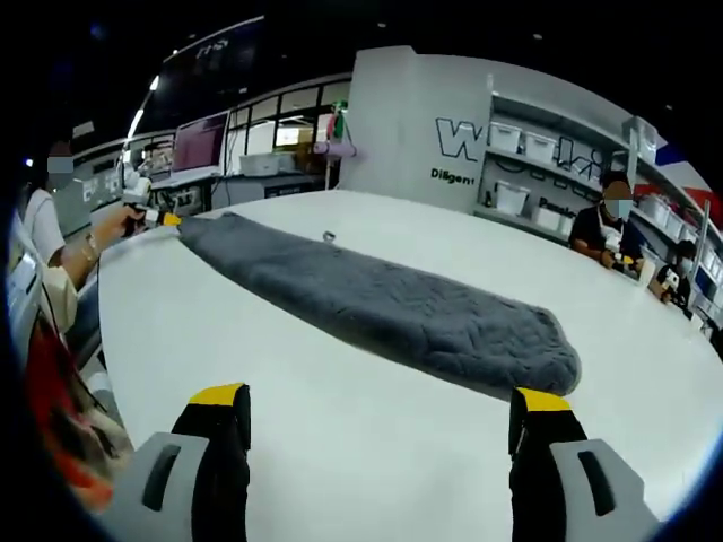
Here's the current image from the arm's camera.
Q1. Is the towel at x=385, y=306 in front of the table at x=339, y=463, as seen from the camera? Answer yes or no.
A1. No.

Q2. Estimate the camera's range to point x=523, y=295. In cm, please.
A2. 33.7 cm or so.

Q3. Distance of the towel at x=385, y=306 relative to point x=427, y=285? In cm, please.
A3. 8.5 cm

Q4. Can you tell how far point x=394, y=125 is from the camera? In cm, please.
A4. Approximately 238.2 cm.

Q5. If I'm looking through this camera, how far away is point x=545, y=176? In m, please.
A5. About 1.924 m.

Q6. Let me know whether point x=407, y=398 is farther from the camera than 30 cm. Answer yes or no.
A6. No.

